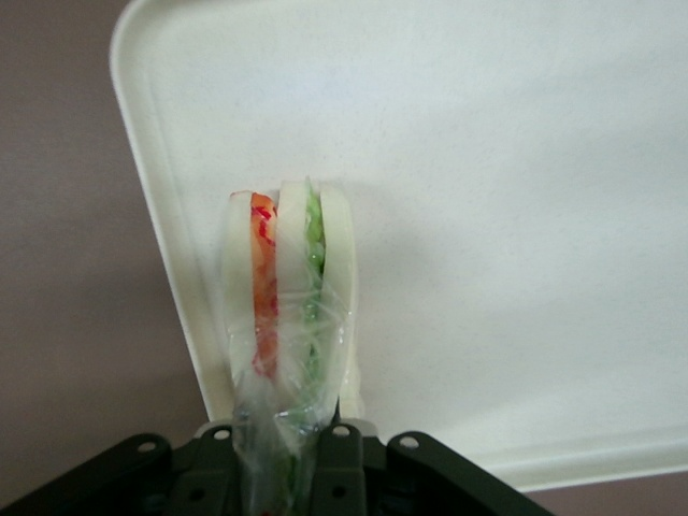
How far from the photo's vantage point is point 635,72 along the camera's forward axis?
7.31 inches

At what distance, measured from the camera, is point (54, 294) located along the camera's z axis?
0.705 feet

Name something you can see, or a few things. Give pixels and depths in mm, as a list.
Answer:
- sandwich (286, 289): 151 mm
- tray (517, 161): 195 mm

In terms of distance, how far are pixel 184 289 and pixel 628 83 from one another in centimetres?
23.0

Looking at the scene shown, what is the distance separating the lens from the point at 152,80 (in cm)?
19.0

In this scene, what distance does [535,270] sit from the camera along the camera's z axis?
20.6cm

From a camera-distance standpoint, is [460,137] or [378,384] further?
[378,384]

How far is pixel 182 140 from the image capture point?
19.6 centimetres

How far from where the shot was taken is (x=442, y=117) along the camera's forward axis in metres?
0.191

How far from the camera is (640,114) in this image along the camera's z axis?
18.9 centimetres

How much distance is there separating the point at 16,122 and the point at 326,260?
0.549 ft

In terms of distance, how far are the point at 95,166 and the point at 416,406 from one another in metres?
0.203

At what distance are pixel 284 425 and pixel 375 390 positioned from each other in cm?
11.0

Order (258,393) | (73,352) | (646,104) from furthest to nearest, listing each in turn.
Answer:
(73,352) → (646,104) → (258,393)

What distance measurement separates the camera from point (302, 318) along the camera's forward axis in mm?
144

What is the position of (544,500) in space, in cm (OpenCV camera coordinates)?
(11.2, 13.5, 23.5)

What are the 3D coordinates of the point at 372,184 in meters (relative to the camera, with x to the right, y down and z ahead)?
(0.012, -0.038, 0.198)

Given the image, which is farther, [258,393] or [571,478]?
[571,478]
